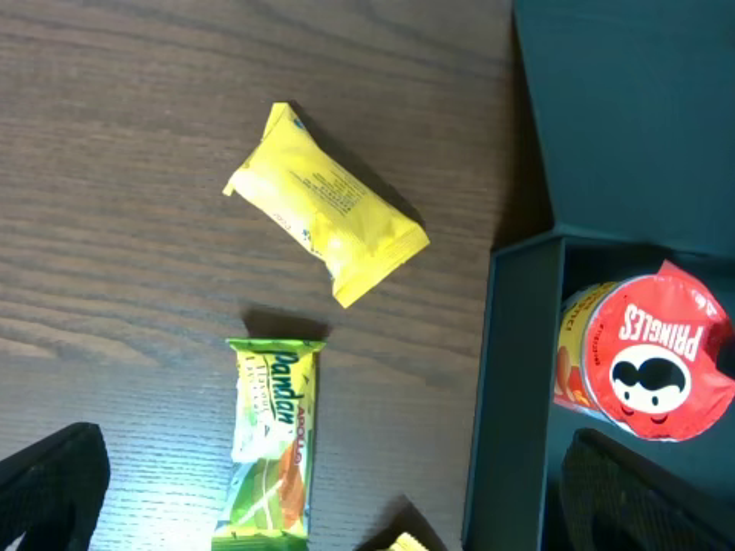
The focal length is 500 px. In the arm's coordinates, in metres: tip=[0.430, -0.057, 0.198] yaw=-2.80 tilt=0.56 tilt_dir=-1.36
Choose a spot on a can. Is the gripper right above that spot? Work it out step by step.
Can: at (645, 328)
Where the gripper would land: (303, 369)
Gap right in the image ≈ 0.144 m
Gap up in the image ≈ 0.024 m
Image right, in the arm's axes = (cos(yaw), sin(yaw)) = (cos(-2.80), sin(-2.80)) = (-0.942, -0.335)
Image up, in the arm's axes = (-sin(yaw), cos(yaw)) = (0.335, -0.942)
Move = gap right × image right + gap up × image up = 0.144 × (-0.942, -0.335) + 0.024 × (0.335, -0.942) = (-0.128, -0.071) m
Goal = tip + move = (0.430, -0.057) + (-0.128, -0.071) = (0.302, -0.128) m
Length of the move = √((-0.128)² + (-0.071)²) = 0.146 m
Lined up (within 0.02 m)? 0.146 ≥ 0.02, so no
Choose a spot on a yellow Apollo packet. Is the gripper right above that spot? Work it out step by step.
Yellow Apollo packet: at (349, 228)
Where the gripper would land: (303, 369)
Gap right in the image ≈ 0.024 m
Gap up in the image ≈ 0.077 m
Image right, in the arm's axes = (cos(yaw), sin(yaw)) = (cos(-2.80), sin(-2.80)) = (-0.942, -0.335)
Image up, in the arm's axes = (-sin(yaw), cos(yaw)) = (0.335, -0.942)
Move = gap right × image right + gap up × image up = 0.024 × (-0.942, -0.335) + 0.077 × (0.335, -0.942) = (0.003, -0.081) m
Goal = tip + move = (0.430, -0.057) + (0.003, -0.081) = (0.433, -0.138) m
Length of the move = √(0.003² + (-0.081)²) = 0.081 m
Lined up (within 0.02 m)? 0.081 ≥ 0.02, so no
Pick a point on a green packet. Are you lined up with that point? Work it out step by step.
Green packet: at (264, 519)
Where the gripper would land: (303, 369)
Gap right in the image ≈ -0.021 m
Gap up in the image ≈ -0.082 m
Image right, in the arm's axes = (cos(yaw), sin(yaw)) = (cos(-2.80), sin(-2.80)) = (-0.942, -0.335)
Image up, in the arm's axes = (-sin(yaw), cos(yaw)) = (0.335, -0.942)
Move = gap right × image right + gap up × image up = -0.021 × (-0.942, -0.335) + (-0.082) × (0.335, -0.942) = (-0.008, 0.084) m
Goal = tip + move = (0.430, -0.057) + (-0.008, 0.084) = (0.422, 0.027) m
Length of the move = √((-0.008)² + 0.084²) = 0.084 m
Lined up (within 0.02 m)? 0.084 ≥ 0.02, so no
